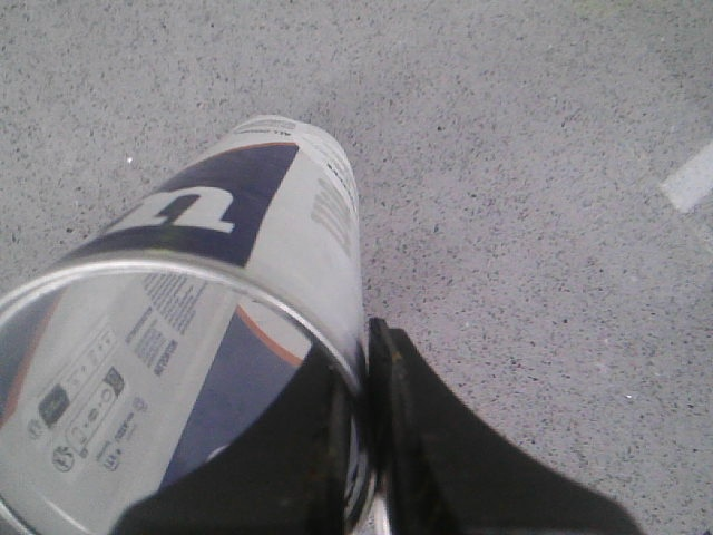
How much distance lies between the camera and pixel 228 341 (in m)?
0.18

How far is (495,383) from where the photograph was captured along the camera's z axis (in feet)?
1.06

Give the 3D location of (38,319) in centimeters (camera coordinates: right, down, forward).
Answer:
(-6.6, 1.5, 11.5)

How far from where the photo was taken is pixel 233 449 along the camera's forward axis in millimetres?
69

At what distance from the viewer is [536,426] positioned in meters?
0.32

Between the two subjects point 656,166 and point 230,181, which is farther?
point 656,166

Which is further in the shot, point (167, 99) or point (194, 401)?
point (167, 99)

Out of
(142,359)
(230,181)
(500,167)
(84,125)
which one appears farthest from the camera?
(500,167)

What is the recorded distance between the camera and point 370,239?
32.9 centimetres

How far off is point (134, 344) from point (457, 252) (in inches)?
8.75

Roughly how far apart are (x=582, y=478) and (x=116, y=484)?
0.915ft

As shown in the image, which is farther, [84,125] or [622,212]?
[622,212]

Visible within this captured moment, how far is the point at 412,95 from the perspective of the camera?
1.164 feet

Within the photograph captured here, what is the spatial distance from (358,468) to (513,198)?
0.28 m

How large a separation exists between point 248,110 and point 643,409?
300 millimetres

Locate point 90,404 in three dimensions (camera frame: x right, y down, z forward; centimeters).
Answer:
(-6.5, 3.9, 13.6)

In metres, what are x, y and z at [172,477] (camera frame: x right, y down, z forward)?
(-0.046, 0.057, 0.137)

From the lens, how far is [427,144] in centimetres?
34.9

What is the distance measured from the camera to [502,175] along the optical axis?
0.35 m

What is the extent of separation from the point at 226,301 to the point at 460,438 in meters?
0.13

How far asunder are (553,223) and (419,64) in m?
0.14

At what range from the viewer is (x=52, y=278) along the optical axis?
0.09 meters

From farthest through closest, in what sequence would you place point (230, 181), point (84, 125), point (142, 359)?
point (84, 125) → point (142, 359) → point (230, 181)
